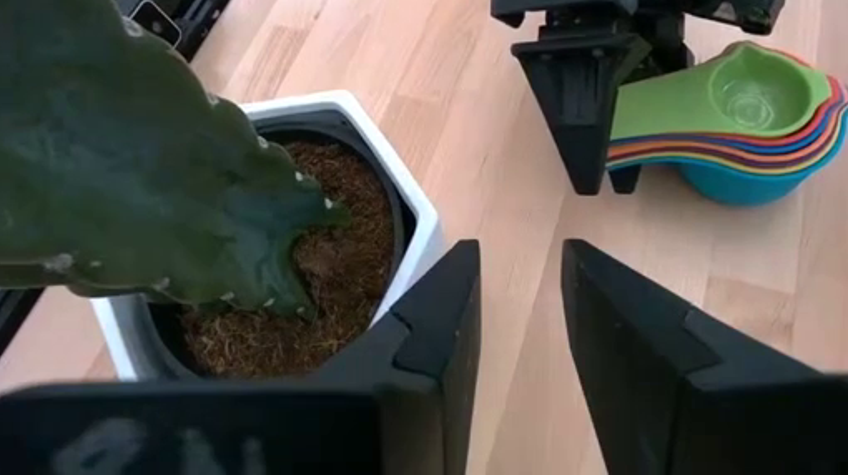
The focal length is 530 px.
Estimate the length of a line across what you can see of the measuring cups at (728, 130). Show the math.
Real size ≈ 9.1 cm
Edge pixels: (710, 196), (752, 44)
Apparent size = √((752 - 710)² + (196 - 44)²) = 158 px
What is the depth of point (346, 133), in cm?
23.2
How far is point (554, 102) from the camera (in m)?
0.26
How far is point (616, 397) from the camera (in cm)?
7.7
